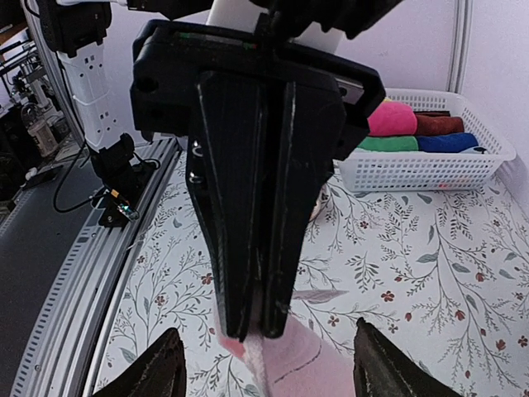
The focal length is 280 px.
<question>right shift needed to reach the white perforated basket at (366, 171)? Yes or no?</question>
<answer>Yes.</answer>
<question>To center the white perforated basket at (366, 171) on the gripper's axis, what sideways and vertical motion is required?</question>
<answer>Right: 158mm; down: 56mm.</answer>
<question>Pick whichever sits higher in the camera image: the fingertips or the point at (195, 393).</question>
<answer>The fingertips.</answer>
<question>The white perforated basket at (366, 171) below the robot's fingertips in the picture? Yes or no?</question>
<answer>No.</answer>
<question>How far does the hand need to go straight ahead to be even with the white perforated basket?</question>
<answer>334mm.</answer>
